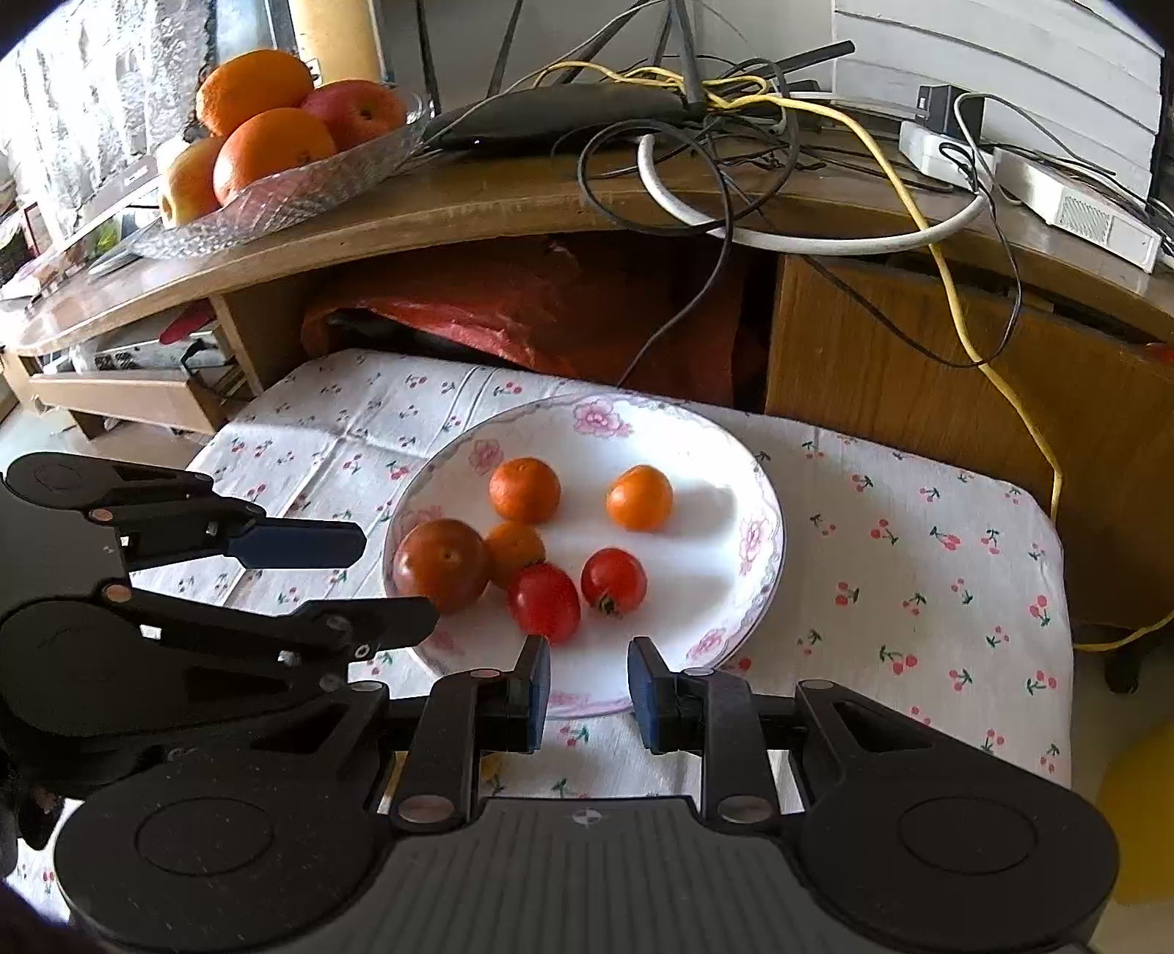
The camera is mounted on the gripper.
> To pick up the red tomato @ (x=544, y=597), how wide is it across? Measure in centimetres.
Approx. 2.8 cm
> Determine the distance from the plate @ (x=715, y=561) to the red tomato @ (x=544, y=597). Measure in centimetres.
Approx. 8.2 cm
> So how far away from us is the red tomato @ (x=544, y=597) in this picture? Measure in centimetres.
Approx. 22.2 cm
